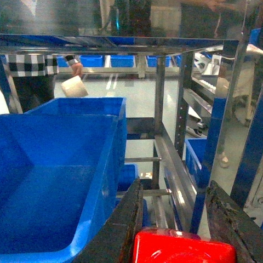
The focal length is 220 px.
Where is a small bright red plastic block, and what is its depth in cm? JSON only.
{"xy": [183, 248], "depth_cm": 6.7}
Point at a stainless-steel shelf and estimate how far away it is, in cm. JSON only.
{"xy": [164, 148], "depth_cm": 88.7}
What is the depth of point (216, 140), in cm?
27.1
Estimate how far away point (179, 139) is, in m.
1.084
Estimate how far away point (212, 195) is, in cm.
8.7
